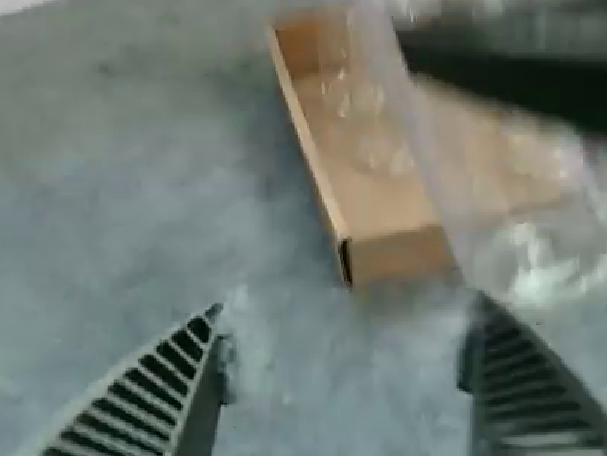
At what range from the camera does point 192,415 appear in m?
0.104

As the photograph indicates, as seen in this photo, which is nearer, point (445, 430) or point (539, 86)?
point (539, 86)

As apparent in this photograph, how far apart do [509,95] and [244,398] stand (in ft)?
0.653

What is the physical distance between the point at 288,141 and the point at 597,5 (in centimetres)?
24.8

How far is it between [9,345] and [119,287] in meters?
0.054

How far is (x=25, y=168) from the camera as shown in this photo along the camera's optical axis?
1.171 ft

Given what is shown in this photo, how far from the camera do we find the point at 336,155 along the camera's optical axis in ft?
1.089

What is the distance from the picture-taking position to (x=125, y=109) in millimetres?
371

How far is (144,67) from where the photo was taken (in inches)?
15.25

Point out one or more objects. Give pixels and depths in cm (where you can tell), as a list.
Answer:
- box [371, 229]: 27.8 cm
- held bottle [497, 192]

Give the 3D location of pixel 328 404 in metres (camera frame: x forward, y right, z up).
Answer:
(0.266, 0.010, -0.069)

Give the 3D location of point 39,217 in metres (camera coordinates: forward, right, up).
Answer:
(0.337, -0.135, 0.005)

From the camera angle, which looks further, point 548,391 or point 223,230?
point 223,230

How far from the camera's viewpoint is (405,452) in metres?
0.253

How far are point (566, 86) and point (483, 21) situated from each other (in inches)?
0.79

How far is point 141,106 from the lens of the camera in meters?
0.370

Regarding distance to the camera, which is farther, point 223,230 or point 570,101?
point 223,230

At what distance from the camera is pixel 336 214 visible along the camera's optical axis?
0.912 ft
